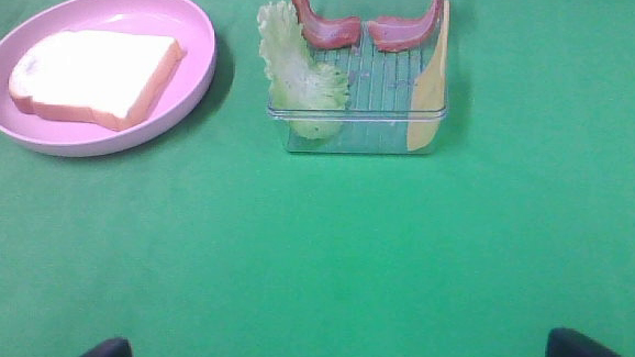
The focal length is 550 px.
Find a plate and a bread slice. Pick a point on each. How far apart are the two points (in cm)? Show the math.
Plate: at (152, 12), depth ≈ 53.6 cm
Bread slice: at (90, 76), depth ≈ 46.4 cm
Gap in the image plane ≈ 8.6 cm
Depth gap = 53.6 - 46.4 = 7.2 cm
Total distance = √(gap in the image plane² + depth gap²) = √(8.6² + 7.2²) = 11.2 cm
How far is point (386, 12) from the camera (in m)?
0.519
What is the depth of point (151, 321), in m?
0.364
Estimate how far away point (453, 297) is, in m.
0.351
